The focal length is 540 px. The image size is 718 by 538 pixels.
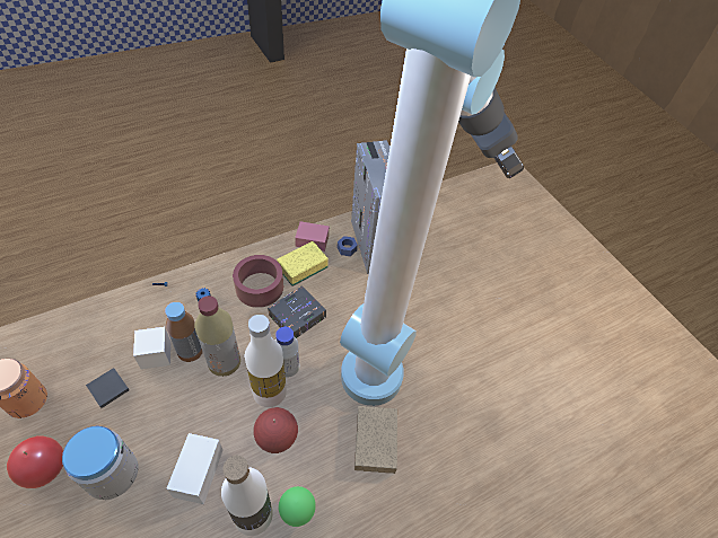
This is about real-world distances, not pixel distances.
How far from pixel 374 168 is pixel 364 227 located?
0.139m

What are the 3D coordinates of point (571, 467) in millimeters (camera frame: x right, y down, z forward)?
(362, 338, 911)

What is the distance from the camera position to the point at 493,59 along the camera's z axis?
0.496 meters

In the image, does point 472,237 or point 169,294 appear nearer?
point 169,294

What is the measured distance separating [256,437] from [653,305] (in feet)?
2.808

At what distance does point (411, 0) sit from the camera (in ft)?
1.470

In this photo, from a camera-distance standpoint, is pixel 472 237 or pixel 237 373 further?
pixel 472 237

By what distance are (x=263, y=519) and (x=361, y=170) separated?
2.076 feet

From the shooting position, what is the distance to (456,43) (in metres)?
0.445

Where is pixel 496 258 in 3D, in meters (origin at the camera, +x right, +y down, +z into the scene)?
(0.304, -0.023, 1.187)

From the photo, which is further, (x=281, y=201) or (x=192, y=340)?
(x=281, y=201)

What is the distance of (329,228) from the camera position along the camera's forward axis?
3.857 ft

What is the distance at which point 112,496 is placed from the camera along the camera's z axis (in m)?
0.825

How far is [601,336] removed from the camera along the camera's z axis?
1.077m

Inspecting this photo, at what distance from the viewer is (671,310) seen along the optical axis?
7.482 ft

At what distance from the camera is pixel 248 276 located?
1.115 m

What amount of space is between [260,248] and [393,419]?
1.562 feet
